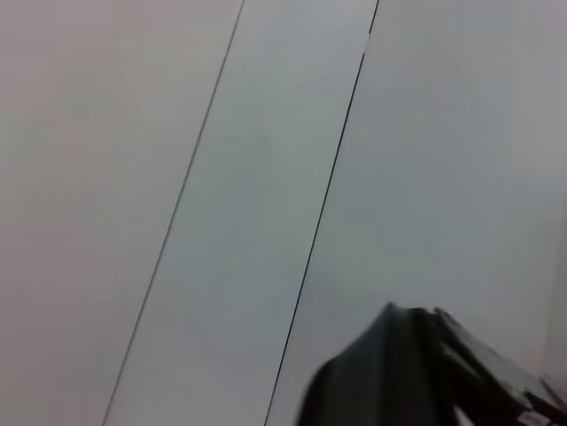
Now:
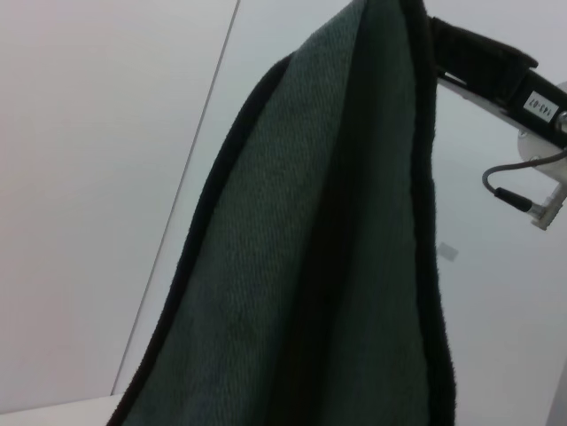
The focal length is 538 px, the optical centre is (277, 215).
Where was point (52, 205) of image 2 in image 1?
out of view
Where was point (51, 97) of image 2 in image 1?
out of view
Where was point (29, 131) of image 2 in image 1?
out of view
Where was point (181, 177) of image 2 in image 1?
[126, 351]
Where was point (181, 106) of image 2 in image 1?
[128, 283]
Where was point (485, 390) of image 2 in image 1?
out of view
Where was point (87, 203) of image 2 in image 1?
[28, 397]
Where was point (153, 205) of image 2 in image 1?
[97, 385]
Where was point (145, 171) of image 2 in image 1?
[90, 352]
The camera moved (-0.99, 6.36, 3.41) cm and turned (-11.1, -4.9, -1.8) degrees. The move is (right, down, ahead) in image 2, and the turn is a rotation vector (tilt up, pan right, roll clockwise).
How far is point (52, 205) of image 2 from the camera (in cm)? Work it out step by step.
Match in image 1: out of view, so can't triangulate
Estimated depth ≈ 42.8 cm
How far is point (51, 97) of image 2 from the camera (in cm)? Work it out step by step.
Match in image 1: out of view, so can't triangulate
Estimated depth ≈ 41.3 cm
